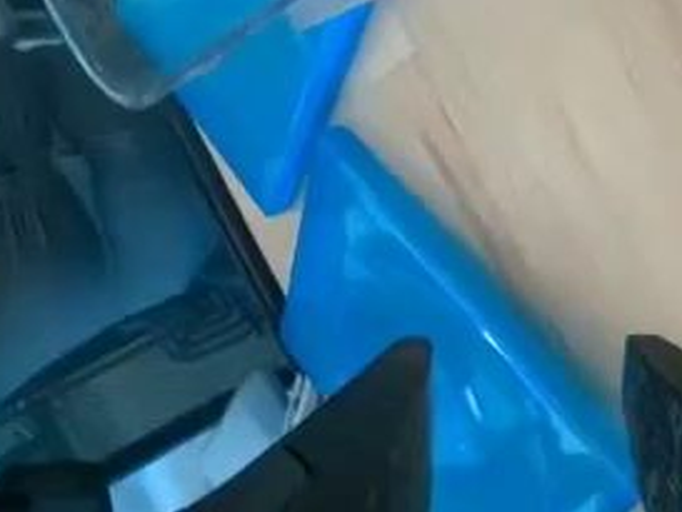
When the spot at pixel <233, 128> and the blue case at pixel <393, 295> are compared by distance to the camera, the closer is the blue case at pixel <393, 295>.
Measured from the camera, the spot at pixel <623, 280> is 226 mm away.
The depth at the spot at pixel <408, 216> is 296 mm.
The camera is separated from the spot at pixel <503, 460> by 288 mm.
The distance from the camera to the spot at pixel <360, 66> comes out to 293 mm.
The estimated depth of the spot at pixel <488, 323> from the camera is 276 mm.
